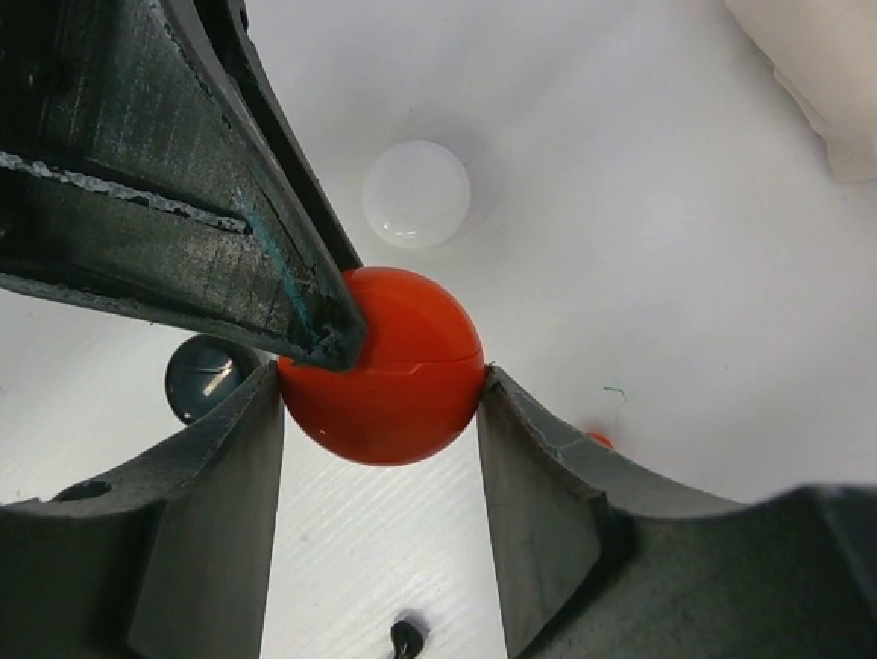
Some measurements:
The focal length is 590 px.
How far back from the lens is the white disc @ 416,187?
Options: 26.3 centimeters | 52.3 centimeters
26.3 centimeters
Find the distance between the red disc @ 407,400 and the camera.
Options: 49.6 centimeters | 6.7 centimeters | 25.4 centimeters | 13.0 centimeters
13.0 centimeters
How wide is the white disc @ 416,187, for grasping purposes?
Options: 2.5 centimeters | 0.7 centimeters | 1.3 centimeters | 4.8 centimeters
4.8 centimeters
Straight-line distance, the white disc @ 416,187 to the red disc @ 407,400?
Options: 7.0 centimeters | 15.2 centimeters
15.2 centimeters
